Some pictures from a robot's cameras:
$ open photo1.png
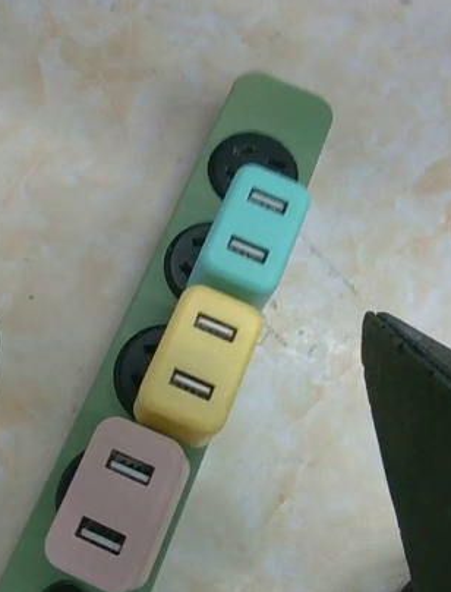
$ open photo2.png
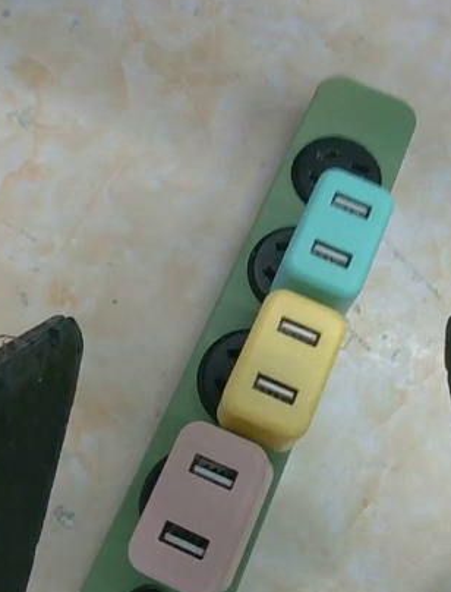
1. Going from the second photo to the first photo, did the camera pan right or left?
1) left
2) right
2
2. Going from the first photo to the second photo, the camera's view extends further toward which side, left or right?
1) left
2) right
1
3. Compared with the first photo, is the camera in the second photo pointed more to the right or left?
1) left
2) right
1
